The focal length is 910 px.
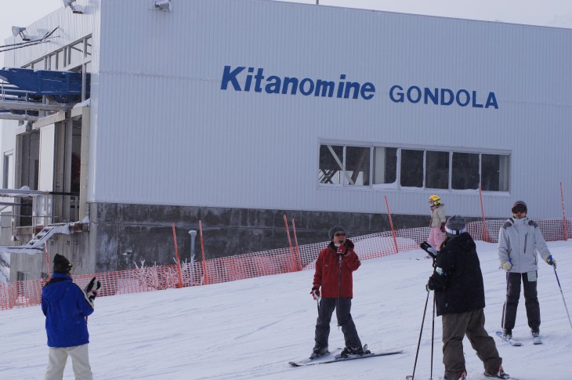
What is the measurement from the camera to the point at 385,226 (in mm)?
25391

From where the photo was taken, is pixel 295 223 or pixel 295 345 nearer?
pixel 295 345

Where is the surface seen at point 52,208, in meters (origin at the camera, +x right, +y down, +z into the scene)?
(-6.80, 0.52, 26.33)

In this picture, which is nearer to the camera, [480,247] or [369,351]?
[369,351]

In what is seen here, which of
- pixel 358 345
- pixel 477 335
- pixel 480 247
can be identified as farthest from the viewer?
pixel 480 247

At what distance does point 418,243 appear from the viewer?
77.0 feet

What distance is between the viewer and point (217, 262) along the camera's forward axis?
907 inches

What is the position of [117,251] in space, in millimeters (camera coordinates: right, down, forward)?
(-4311, 1560, 23125)

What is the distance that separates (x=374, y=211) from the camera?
997 inches

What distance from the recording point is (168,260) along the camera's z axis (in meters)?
23.5

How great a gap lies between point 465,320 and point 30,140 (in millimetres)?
25545

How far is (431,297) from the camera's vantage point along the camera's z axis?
14.7 meters

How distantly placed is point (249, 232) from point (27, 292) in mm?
5915

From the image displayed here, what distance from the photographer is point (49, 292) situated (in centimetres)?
954

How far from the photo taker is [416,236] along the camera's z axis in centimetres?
2466

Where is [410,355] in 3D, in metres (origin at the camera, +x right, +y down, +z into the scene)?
(1.51, 2.01, 11.03)

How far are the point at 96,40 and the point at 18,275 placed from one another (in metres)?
11.0

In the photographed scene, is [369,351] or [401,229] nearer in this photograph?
[369,351]

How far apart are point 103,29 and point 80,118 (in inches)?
144

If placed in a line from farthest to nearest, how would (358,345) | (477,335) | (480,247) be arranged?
1. (480,247)
2. (358,345)
3. (477,335)

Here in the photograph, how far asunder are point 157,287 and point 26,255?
9797 millimetres

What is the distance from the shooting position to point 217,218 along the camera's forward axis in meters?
24.0

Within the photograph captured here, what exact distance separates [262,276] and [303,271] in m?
1.13
